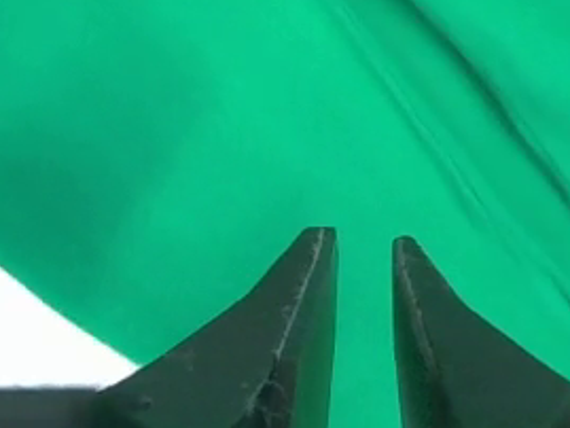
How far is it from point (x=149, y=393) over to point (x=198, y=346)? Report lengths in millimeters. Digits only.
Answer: 15
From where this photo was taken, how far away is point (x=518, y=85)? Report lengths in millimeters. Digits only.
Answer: 239
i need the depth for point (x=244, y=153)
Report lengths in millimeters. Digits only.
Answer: 229
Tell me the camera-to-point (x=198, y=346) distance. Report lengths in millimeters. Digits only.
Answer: 94
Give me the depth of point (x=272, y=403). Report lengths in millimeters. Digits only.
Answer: 76
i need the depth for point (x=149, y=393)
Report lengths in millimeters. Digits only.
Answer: 79
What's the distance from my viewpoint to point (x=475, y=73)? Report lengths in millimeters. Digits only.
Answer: 236
